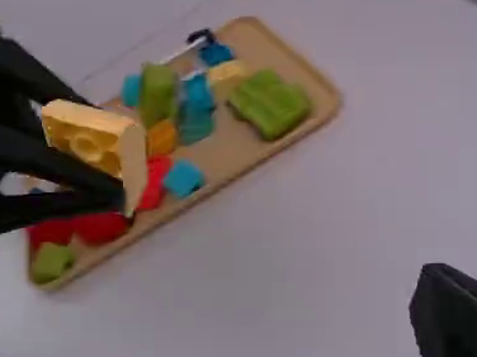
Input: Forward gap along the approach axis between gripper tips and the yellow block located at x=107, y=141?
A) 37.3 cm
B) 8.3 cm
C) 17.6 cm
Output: B
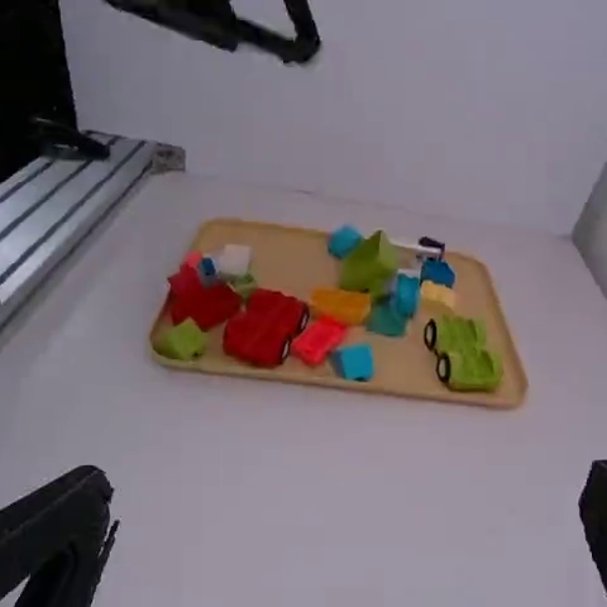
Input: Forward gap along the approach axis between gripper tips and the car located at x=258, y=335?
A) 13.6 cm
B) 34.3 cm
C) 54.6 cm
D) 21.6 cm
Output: B
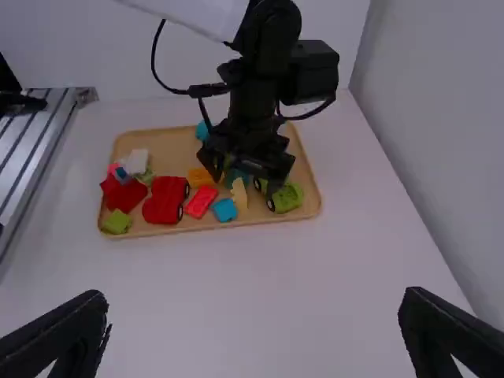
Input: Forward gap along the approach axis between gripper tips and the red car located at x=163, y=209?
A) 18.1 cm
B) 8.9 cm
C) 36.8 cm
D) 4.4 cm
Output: C
